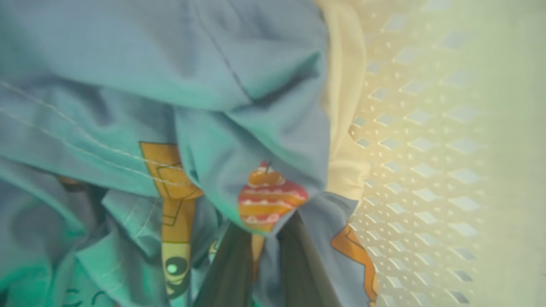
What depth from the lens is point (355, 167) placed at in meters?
0.12

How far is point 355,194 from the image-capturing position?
121 mm

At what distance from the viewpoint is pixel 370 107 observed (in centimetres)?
10.9

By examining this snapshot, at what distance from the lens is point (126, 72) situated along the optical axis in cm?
6.2

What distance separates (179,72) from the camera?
0.198 ft

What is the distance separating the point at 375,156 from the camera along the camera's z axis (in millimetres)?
118
